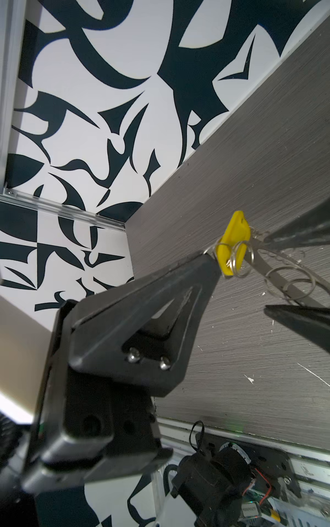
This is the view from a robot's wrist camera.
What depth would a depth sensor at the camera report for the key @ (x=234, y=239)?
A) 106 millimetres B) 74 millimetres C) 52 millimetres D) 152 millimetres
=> A
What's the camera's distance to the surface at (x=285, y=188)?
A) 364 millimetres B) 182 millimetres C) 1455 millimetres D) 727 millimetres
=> A
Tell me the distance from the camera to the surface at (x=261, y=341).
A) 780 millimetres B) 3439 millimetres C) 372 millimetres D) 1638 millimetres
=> C
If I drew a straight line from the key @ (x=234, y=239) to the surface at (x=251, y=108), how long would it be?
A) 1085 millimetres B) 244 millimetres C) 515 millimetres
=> C
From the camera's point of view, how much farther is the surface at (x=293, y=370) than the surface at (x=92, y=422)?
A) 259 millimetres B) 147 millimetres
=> A
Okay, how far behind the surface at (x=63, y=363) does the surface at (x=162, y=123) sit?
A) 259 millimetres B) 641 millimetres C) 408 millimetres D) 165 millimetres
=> C
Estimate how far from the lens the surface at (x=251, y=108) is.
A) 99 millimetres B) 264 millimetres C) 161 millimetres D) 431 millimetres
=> D
